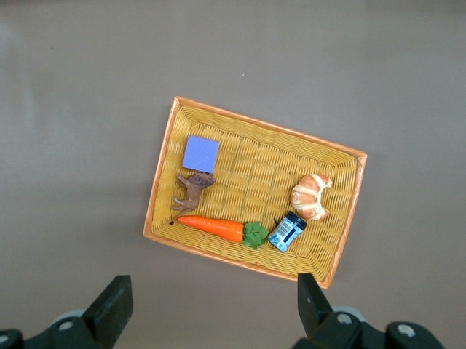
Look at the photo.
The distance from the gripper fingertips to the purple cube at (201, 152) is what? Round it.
38 cm
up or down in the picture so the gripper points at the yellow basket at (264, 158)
up
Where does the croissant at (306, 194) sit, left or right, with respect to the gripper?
right
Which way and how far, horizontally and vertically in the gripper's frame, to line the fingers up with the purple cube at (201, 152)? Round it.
left: 5 cm; up: 6 cm
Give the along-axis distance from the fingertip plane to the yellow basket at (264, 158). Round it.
44 cm
